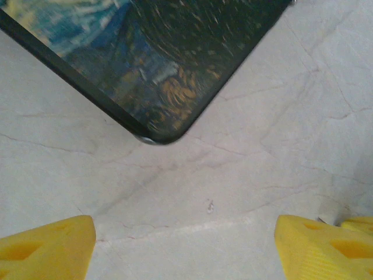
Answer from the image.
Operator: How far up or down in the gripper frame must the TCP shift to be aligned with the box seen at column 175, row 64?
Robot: up 5.9 cm
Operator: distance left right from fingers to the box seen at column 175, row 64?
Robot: left 0.4 cm
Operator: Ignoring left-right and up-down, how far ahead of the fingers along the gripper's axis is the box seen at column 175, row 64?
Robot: ~3.0 cm
